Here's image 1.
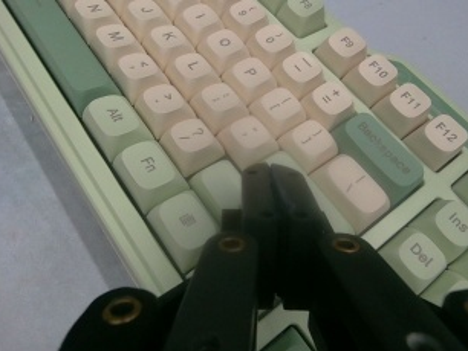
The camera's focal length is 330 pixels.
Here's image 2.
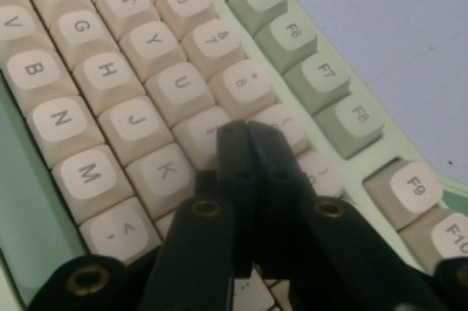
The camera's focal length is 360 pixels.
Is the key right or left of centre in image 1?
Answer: Right
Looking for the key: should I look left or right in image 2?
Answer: Left
